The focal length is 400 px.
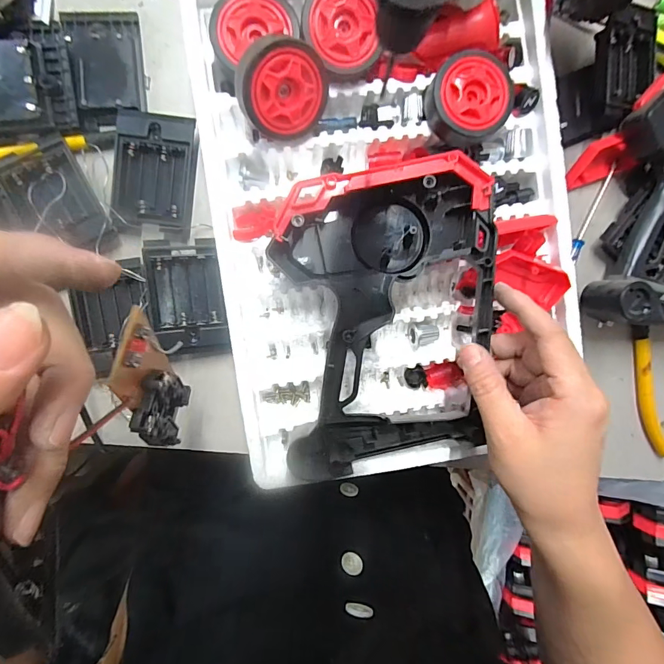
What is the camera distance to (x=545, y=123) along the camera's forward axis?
293 mm

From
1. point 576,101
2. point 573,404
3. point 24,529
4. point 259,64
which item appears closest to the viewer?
point 24,529

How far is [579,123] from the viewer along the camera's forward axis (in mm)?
329

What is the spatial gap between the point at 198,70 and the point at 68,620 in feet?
2.049

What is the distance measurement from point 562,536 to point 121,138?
38.3 cm

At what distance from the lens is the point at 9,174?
0.933ft

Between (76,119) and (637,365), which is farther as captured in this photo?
(637,365)

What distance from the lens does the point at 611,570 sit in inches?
9.22

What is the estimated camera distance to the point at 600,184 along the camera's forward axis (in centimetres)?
33.4

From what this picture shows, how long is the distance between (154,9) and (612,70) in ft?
1.149

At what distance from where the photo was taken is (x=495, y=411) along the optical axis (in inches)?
9.12

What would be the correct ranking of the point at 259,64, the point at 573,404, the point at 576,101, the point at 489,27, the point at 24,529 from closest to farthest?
the point at 24,529 → the point at 573,404 → the point at 259,64 → the point at 489,27 → the point at 576,101

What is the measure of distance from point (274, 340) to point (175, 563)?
217 millimetres

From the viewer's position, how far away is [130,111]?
28.7cm

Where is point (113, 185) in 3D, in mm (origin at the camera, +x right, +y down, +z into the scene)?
(-159, -107, 293)

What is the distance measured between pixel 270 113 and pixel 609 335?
32.4cm

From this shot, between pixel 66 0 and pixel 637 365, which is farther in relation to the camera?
pixel 637 365

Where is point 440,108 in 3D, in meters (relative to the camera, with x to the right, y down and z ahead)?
(0.074, -0.153, 0.275)

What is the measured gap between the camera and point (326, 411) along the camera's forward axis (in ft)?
0.850

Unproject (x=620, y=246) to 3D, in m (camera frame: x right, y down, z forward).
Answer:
(0.232, -0.069, 0.323)

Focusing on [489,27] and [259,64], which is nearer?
[259,64]

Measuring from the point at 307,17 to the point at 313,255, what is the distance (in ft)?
0.500

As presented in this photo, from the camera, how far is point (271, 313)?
30.8cm
